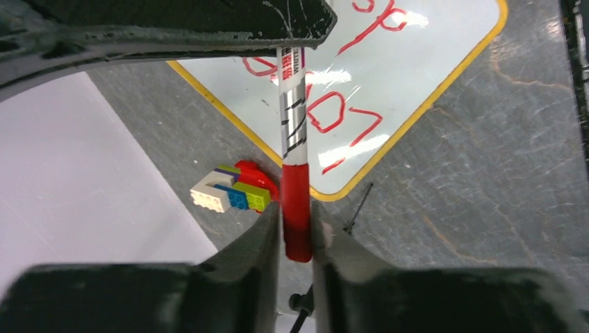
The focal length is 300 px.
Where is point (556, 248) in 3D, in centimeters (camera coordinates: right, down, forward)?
(29.3, 9.2, 33.9)

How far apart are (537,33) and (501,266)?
0.936 ft

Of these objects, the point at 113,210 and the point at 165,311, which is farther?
the point at 113,210

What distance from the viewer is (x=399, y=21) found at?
22.7cm

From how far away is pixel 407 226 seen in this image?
1.391ft

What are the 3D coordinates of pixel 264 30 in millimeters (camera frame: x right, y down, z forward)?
(-11, -43, 93)

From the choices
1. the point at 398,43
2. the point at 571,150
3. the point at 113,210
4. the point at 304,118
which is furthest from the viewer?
the point at 113,210

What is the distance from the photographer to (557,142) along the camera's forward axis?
0.924ft

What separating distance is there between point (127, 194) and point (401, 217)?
0.566 m

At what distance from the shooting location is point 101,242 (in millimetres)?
600

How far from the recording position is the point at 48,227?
0.542 m

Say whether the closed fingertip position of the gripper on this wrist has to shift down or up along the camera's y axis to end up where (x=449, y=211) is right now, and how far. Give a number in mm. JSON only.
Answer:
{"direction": "down", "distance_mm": 38}

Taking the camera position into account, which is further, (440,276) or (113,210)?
(113,210)

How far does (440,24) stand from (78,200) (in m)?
0.668

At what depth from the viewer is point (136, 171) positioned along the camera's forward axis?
66.9cm

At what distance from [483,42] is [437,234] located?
26.3 cm

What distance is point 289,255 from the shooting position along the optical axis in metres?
0.123

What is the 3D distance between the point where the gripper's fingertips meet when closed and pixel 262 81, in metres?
0.120

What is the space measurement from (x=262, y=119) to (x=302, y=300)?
0.861 feet

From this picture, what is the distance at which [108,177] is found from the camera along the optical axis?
625 millimetres

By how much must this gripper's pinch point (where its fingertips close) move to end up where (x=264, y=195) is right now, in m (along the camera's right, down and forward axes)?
(-0.053, 0.026, 0.322)

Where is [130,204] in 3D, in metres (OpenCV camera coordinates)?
(-0.368, 0.080, 0.650)

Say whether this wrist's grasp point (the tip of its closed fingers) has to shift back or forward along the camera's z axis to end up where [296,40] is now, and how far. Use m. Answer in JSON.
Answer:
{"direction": "back", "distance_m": 0.049}

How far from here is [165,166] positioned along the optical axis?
652mm

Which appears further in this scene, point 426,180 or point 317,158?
point 426,180

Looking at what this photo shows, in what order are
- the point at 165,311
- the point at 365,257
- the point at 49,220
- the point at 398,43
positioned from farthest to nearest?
1. the point at 49,220
2. the point at 398,43
3. the point at 365,257
4. the point at 165,311

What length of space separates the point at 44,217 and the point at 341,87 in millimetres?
604
